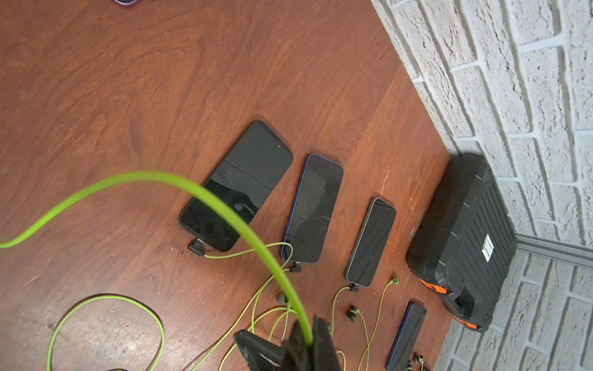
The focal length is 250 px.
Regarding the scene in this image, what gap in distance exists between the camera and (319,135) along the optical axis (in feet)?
1.229

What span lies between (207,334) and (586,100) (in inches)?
24.24

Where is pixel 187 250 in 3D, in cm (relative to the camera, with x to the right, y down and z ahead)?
(-12.4, 7.0, 29.8)

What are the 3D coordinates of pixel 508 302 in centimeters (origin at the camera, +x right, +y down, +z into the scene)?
(59.0, 30.4, 66.4)

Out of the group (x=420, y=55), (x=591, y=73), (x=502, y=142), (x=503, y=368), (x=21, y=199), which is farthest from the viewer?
(x=503, y=368)

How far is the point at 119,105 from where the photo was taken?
249 mm

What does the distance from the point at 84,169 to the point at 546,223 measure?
3.038 feet

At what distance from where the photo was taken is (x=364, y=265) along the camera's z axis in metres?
0.457

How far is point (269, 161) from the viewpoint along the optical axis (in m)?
0.333

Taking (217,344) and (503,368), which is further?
(503,368)

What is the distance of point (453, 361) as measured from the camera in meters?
0.674

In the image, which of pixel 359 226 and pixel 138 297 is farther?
pixel 359 226

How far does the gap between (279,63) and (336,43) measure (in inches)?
4.25

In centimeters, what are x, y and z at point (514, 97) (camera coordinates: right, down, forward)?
(37.2, -14.0, 40.5)

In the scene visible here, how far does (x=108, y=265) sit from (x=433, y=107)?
0.580 meters

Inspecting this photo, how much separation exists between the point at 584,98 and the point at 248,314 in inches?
22.42

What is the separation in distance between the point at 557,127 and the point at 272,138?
48.6cm

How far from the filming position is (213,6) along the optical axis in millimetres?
278

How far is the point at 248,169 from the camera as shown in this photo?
1.048 feet

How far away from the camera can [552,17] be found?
0.298m

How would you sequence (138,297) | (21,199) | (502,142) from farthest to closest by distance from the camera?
(502,142) → (138,297) → (21,199)

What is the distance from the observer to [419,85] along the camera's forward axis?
0.485 m

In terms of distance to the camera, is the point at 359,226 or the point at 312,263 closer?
the point at 312,263
